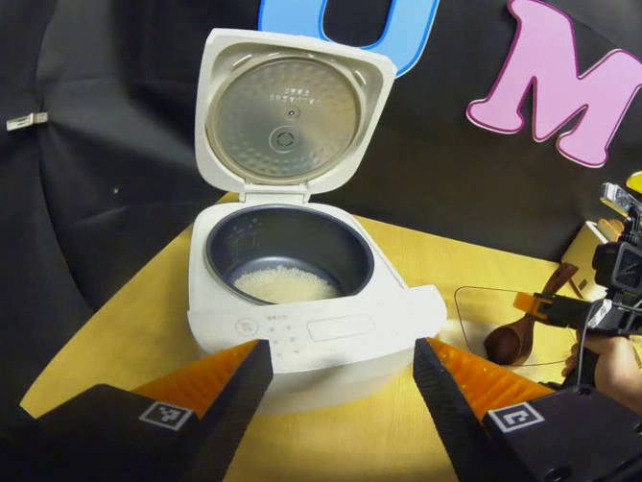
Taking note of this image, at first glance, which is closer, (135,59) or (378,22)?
(378,22)

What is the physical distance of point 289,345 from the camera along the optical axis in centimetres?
21.0

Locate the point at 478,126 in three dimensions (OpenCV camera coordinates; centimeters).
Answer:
(28.8, -23.4, 47.4)

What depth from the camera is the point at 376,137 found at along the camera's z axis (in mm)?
546

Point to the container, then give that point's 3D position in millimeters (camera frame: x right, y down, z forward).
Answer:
[470, 315], at (274, 165, 512)

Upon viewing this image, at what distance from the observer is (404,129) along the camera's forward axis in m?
0.52

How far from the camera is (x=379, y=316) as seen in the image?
245 millimetres

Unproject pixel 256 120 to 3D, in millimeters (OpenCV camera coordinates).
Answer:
(-85, -171, 358)

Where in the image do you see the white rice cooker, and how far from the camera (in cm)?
(307,334), 22.0 cm

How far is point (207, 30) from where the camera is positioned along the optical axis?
0.41 m

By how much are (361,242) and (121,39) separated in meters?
0.68

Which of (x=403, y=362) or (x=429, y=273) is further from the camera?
(x=429, y=273)

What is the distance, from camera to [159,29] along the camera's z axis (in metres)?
0.41

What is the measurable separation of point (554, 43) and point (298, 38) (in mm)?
432

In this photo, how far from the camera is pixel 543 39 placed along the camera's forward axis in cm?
30.0

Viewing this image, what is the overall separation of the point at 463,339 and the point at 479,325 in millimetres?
58

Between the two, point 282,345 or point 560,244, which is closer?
point 282,345

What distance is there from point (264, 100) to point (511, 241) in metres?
0.69

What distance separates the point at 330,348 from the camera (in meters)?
0.21
